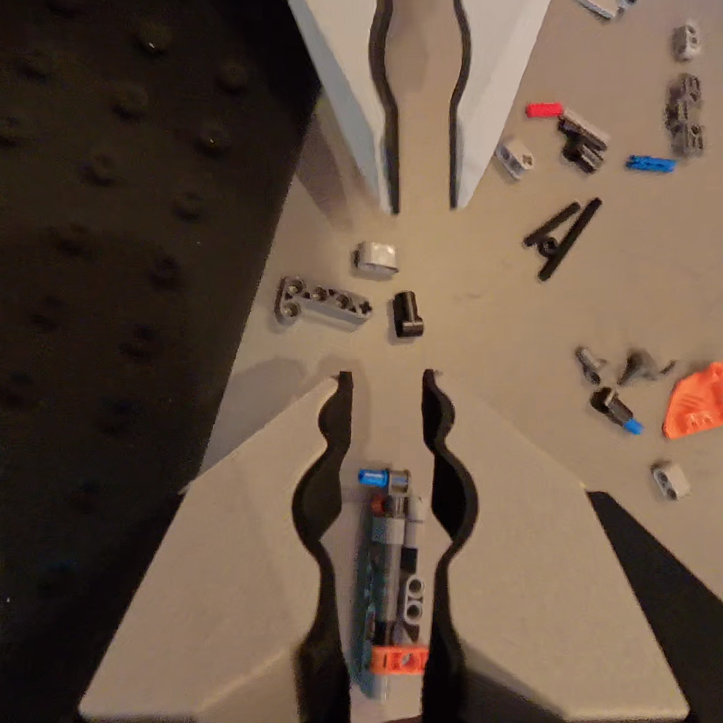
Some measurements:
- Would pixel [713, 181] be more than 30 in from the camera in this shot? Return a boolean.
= false
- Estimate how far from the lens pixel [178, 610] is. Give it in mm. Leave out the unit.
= 71
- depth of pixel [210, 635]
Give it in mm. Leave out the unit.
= 68
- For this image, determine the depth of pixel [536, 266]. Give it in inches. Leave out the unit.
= 9.4
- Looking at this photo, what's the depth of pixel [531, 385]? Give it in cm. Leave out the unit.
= 22.7
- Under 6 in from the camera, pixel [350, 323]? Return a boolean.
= false
